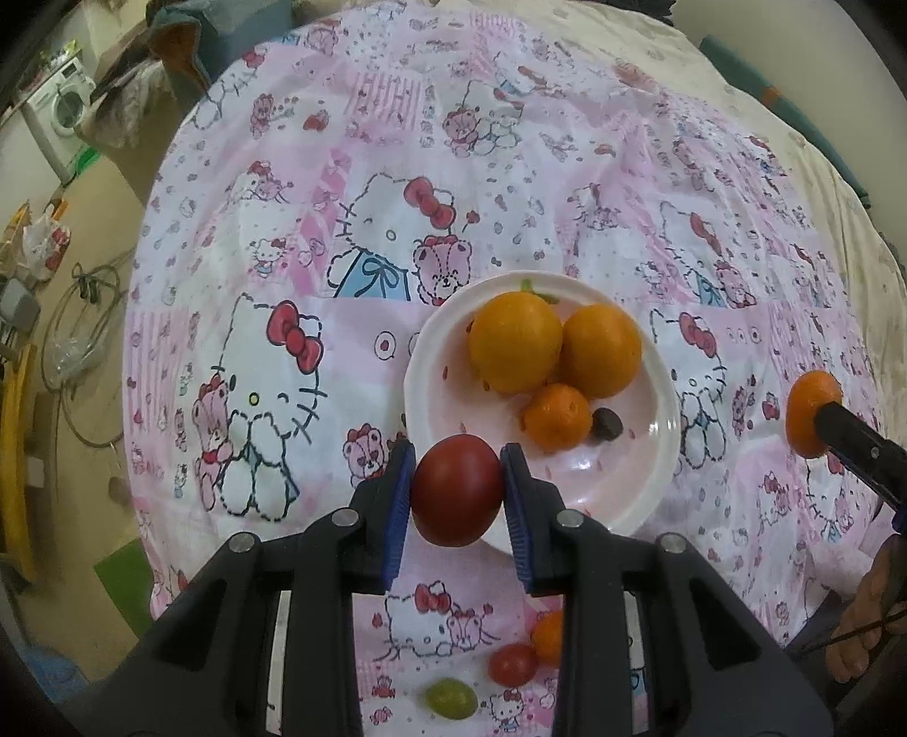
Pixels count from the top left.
nearest to cam (the dark grape|the dark red tomato): dark red tomato
dist the pink Hello Kitty cloth at [272, 352] to the white plate at [430, 363] (millimetres): 97
the small mandarin width, estimated (millimetres): 43
depth to the small mandarin (millimetres): 201
the pink Hello Kitty cloth camera depth (millimetres): 188
